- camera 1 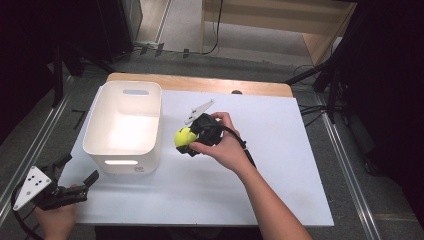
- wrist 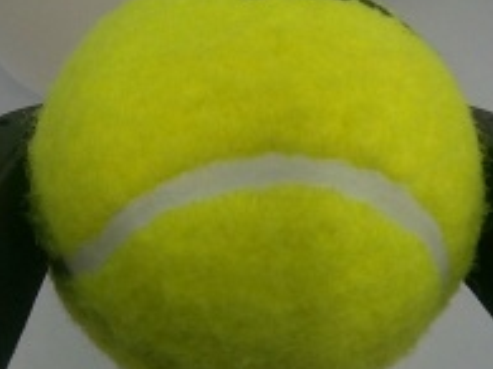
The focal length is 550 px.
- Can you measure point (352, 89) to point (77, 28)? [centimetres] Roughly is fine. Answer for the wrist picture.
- 13 centimeters
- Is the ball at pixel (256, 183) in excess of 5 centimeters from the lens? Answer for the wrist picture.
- Yes
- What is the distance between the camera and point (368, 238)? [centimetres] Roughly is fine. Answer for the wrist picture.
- 7 centimeters
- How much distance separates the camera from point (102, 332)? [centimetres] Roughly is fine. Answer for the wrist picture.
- 7 centimeters
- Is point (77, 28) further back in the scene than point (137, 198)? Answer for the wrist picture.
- Yes
